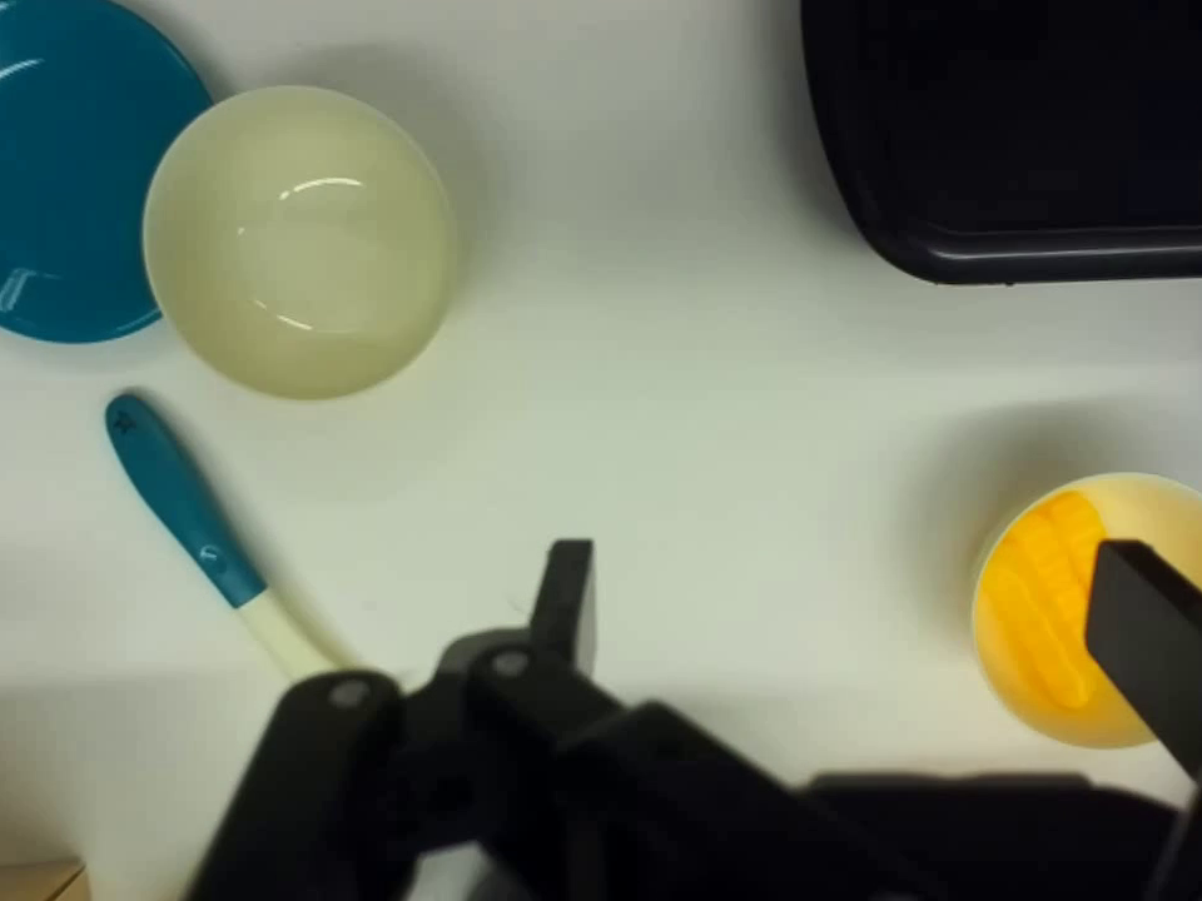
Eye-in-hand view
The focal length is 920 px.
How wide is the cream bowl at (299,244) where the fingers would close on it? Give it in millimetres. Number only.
83
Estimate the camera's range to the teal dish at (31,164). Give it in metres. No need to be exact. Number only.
0.27
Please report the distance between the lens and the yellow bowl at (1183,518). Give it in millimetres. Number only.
263
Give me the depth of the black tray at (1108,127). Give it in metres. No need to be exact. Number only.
0.27
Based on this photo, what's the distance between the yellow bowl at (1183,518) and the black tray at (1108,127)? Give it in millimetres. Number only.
118
